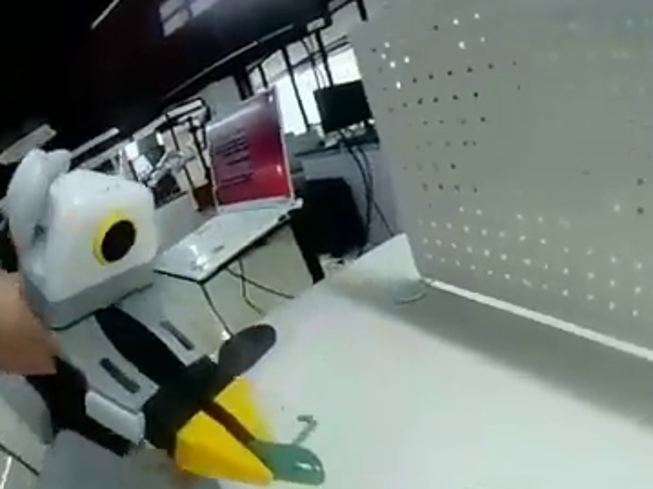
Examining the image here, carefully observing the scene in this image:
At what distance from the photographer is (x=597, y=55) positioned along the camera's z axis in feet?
0.700

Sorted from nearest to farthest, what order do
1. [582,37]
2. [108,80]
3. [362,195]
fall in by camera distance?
1. [582,37]
2. [108,80]
3. [362,195]

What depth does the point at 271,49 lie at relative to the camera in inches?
24.98

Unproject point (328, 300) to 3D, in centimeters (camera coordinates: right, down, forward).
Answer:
(0.3, 8.8, 59.9)

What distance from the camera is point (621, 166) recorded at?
23.6 cm

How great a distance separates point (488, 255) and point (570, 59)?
24.4cm

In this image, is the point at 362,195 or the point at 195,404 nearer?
the point at 195,404

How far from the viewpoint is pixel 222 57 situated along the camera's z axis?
656 millimetres

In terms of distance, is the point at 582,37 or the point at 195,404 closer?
the point at 195,404

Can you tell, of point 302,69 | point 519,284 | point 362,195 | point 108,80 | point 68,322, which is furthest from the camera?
point 302,69

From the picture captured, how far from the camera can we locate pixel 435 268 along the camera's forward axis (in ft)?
1.666

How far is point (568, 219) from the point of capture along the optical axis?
302 mm

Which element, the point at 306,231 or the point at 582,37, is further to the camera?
the point at 306,231

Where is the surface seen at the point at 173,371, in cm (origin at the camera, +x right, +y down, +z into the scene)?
(-7.9, 6.0, 17.6)

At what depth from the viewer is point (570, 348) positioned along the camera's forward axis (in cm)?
32.5

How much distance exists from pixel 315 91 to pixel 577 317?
2.805m

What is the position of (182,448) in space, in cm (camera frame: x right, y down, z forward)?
(-6.8, 8.6, 14.6)

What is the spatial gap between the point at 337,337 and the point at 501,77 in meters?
0.369

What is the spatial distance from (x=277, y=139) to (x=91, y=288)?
608 mm

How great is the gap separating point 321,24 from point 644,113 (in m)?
0.502

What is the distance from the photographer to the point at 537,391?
0.966 feet

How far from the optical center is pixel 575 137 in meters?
0.263

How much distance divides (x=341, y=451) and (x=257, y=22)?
2.193 ft
